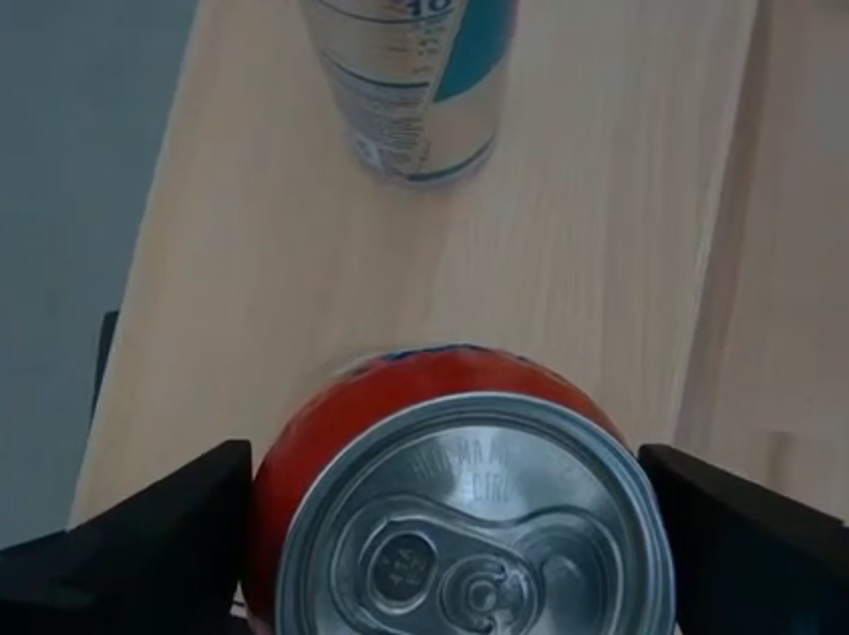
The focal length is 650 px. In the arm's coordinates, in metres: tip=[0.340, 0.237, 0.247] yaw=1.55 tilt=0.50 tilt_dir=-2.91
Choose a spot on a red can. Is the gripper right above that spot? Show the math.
Red can: at (447, 541)
Going straight down, the gripper lands at: (463, 480)
Gap right in the image ≈ -0.002 m
Gap up in the image ≈ -0.007 m
Image right, in the arm's axes = (cos(yaw), sin(yaw)) = (cos(1.55), sin(1.55)) = (0.021, 1.000)
Image up, in the arm's axes = (-sin(yaw), cos(yaw)) = (-1.000, 0.021)
Move = gap right · image right + gap up · image up = -0.002 · (0.021, 1.000) + (-0.007) · (-1.000, 0.021) = (0.007, -0.002) m
Goal = tip + move = (0.340, 0.237) + (0.007, -0.002) = (0.347, 0.235) m
Length of the move = √(0.007² + (-0.002)²) = 0.007 m
Lined up (within 0.02 m)? 0.007 < 0.02, so yes
